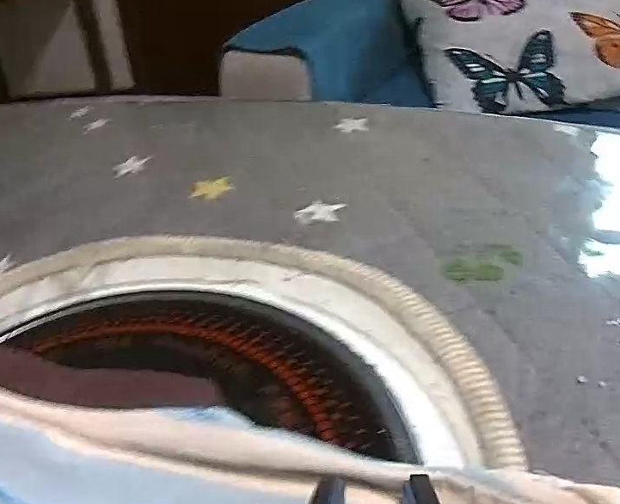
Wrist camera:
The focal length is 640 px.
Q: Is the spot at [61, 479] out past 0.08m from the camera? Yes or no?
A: Yes.
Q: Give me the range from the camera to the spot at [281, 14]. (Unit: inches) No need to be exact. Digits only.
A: 52
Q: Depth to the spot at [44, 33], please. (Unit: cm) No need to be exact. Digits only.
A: 248
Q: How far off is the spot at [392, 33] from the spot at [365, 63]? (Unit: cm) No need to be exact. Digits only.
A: 16
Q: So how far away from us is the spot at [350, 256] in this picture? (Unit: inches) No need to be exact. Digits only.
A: 11
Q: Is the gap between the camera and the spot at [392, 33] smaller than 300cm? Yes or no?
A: Yes.
